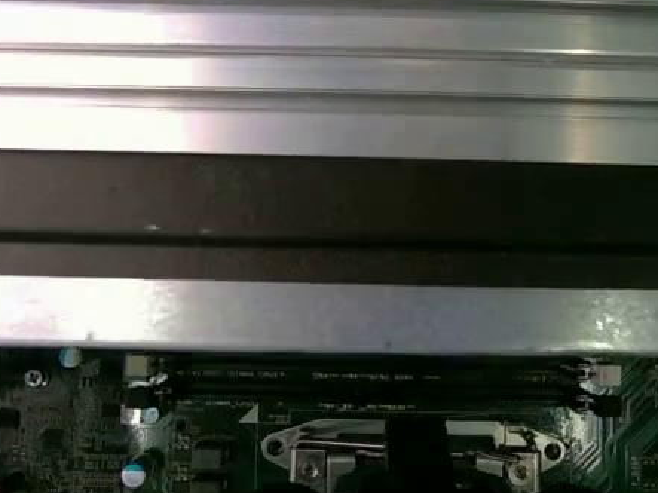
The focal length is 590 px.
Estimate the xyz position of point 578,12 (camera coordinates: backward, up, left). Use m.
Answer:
(-0.229, 0.097, -0.103)

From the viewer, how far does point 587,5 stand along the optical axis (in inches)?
8.98

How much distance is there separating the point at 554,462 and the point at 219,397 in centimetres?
11.7

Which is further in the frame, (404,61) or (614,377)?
(404,61)

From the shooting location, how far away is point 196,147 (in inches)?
9.54

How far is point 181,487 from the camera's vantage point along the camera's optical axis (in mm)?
207

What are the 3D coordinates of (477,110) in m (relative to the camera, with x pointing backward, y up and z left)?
(-0.236, 0.056, -0.061)

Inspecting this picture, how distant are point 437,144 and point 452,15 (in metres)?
0.053

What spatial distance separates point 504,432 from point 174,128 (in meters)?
0.170

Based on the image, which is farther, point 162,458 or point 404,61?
point 404,61

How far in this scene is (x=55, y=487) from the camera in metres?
0.211

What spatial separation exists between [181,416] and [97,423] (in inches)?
1.14

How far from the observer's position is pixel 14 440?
212 millimetres

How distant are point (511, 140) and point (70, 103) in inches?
7.05

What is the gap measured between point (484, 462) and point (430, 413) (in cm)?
2.4

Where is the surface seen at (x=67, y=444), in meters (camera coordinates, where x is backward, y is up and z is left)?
(-0.211, -0.067, 0.088)

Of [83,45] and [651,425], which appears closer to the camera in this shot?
[651,425]

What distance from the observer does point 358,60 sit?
23.7cm

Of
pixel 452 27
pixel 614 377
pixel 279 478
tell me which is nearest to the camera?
pixel 614 377

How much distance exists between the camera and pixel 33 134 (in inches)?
9.40

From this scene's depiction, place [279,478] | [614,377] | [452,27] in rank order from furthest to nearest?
[452,27], [279,478], [614,377]

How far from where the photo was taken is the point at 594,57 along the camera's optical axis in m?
0.232

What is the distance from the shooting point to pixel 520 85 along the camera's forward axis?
23.4 cm
